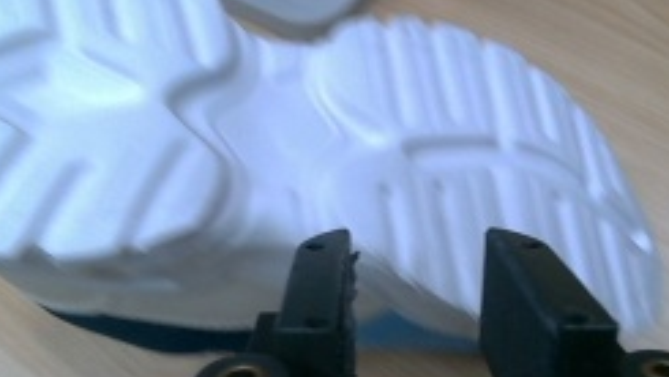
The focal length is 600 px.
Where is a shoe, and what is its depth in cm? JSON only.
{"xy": [53, 127], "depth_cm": 12.5}
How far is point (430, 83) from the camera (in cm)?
16.9
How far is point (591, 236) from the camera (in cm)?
16.7
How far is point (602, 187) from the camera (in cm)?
18.1
